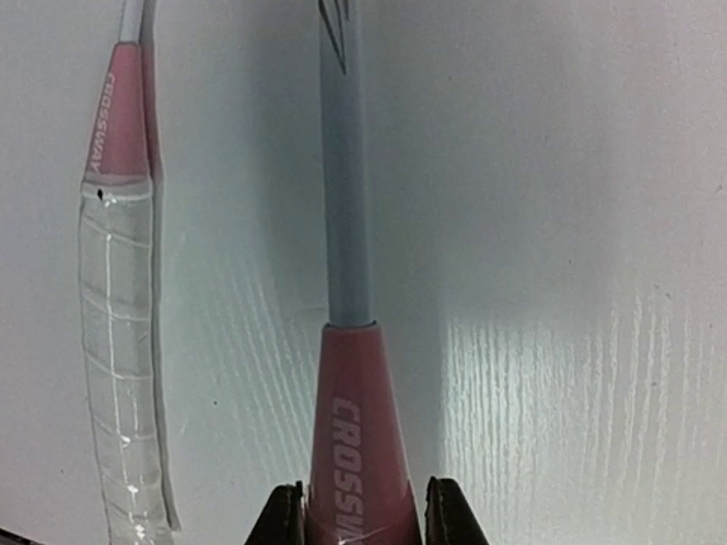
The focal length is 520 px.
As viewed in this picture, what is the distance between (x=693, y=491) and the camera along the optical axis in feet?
0.51

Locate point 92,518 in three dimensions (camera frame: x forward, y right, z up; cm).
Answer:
(22.5, -14.0, -13.0)

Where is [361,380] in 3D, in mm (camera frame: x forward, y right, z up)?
(83, 0, -17)

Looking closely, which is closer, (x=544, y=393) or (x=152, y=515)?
(x=544, y=393)

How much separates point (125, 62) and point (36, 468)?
0.703ft

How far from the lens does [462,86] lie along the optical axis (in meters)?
0.14

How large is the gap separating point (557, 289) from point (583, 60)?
0.07 meters

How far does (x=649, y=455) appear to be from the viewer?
6.12 inches

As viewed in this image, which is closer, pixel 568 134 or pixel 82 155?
pixel 568 134

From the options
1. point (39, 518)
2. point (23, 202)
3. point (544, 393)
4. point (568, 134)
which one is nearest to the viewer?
point (568, 134)

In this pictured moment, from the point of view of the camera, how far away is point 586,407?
6.13 inches

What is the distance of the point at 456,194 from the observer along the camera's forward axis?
14.8 centimetres

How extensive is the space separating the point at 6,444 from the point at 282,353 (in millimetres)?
189

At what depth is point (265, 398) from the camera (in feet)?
0.59

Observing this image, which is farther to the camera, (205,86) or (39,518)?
(39,518)

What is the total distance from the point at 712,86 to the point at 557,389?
0.349 ft

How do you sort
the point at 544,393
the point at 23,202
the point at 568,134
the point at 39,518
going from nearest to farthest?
the point at 568,134 → the point at 544,393 → the point at 23,202 → the point at 39,518

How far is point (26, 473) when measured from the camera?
0.23 metres

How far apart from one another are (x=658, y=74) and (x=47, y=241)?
0.747 ft

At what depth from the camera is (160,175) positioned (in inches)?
6.54

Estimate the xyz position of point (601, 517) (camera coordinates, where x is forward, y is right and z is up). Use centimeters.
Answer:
(16.5, 8.8, -9.2)

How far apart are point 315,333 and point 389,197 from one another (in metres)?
0.05

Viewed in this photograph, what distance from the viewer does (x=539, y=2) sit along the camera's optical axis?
0.421 feet
